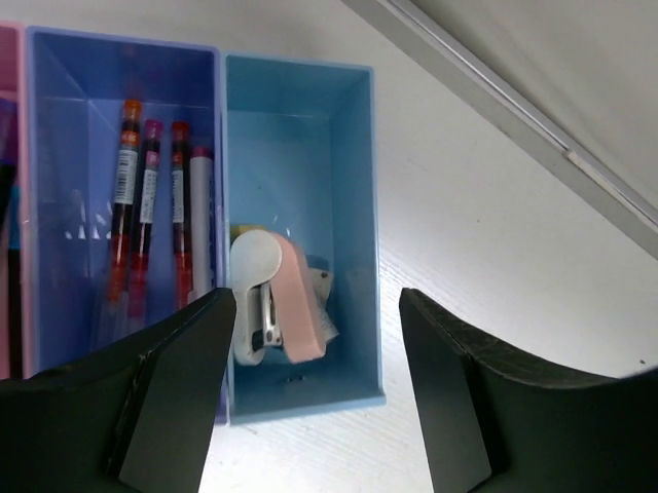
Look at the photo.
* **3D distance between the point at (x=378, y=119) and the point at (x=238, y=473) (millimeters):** 250
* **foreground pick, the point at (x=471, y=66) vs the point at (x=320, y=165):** point at (x=320, y=165)
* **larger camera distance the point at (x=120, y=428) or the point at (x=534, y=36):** point at (x=534, y=36)
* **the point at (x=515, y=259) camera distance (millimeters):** 310
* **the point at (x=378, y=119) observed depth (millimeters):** 281
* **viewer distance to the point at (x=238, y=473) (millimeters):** 247
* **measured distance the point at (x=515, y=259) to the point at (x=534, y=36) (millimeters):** 160
